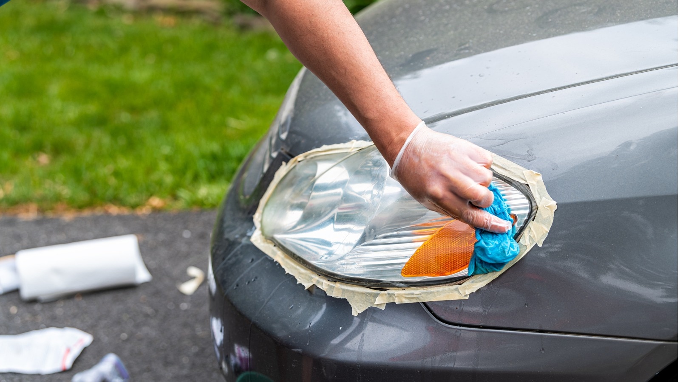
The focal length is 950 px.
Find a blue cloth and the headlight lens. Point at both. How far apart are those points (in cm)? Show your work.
Blue cloth: pixel (494, 242), depth: about 134.4 cm
Headlight lens: pixel (369, 223), depth: about 148.6 cm
Gap across the image: about 17.3 cm
Depth gap = 148.6 - 134.4 = 14.2 cm
Distance = sqrt(gap across the image^2 + depth gap^2) = sqrt(17.3^2 + 14.2^2) = 22.4 cm
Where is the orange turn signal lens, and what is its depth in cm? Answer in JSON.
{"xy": [443, 252], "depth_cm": 140.2}
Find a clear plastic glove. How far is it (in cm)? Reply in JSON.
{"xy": [447, 177], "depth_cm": 131.1}
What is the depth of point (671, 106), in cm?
136.0
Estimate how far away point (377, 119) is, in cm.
135.8
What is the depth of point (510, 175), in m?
1.40
